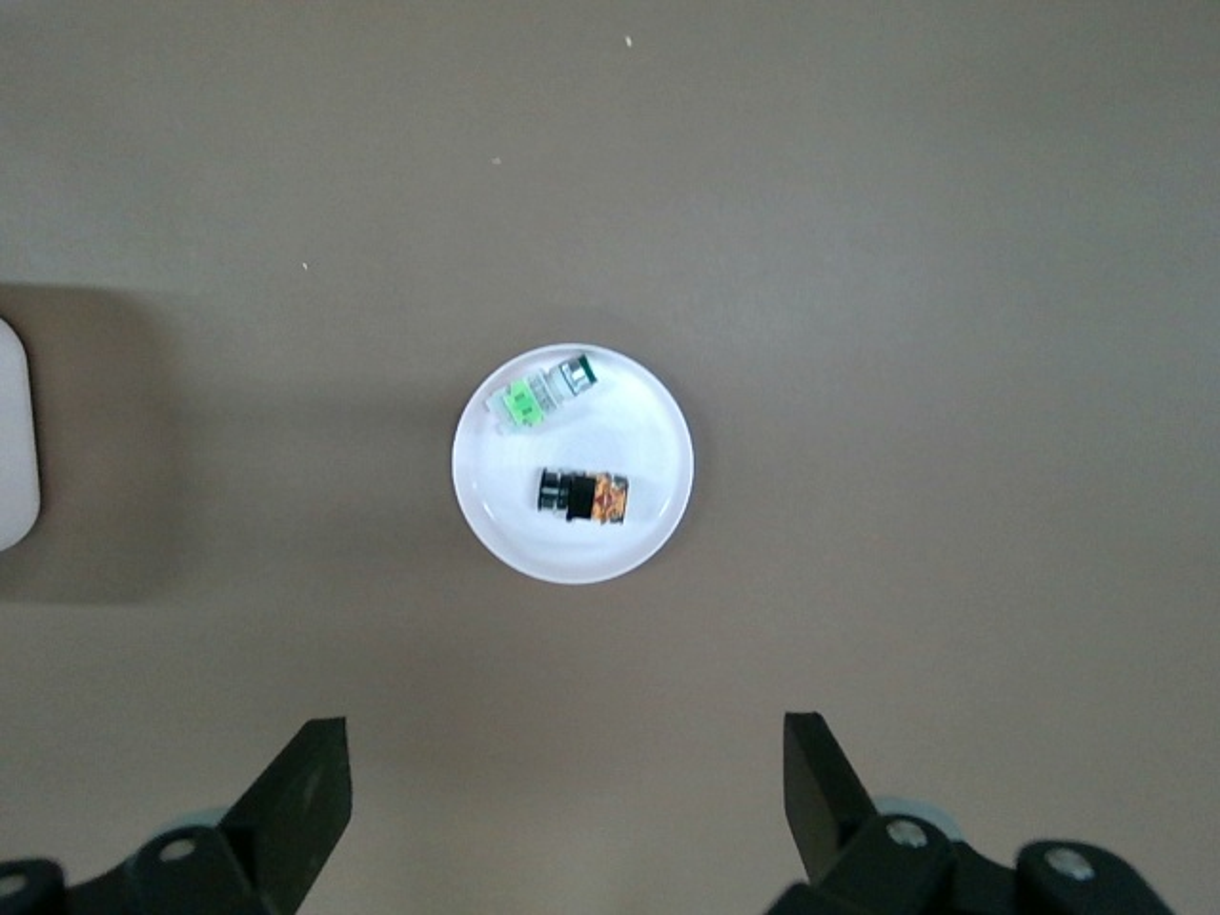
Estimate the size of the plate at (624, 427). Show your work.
Real span ≈ 18.7 cm
Edge pixels: (572, 344), (572, 584)
Span in pixels = 584 − 344 = 240 px
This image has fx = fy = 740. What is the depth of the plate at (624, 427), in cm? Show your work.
Depth = focal length × real span / span in pixels = 740 × 18.7 / 240 = 57.7 cm
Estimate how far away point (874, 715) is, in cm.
60.7
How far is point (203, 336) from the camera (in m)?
0.575
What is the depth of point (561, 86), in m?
0.542
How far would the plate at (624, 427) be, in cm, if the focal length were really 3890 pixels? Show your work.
Depth = focal length × real span / span in pixels = 3890 × 18.7 / 240 = 303.1 cm
